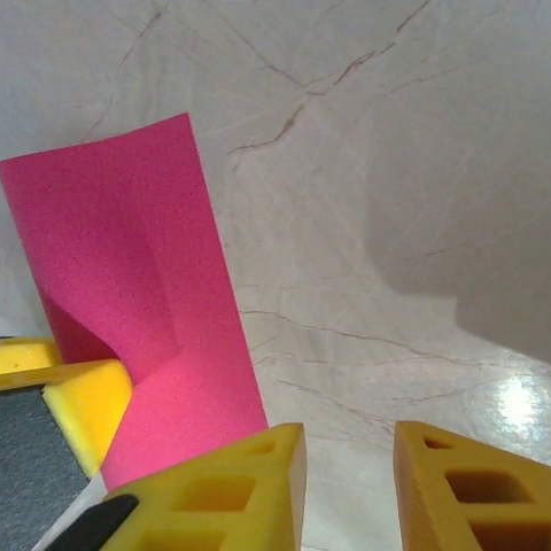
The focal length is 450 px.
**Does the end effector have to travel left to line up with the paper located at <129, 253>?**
yes

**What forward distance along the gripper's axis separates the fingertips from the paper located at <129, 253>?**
3.3 in

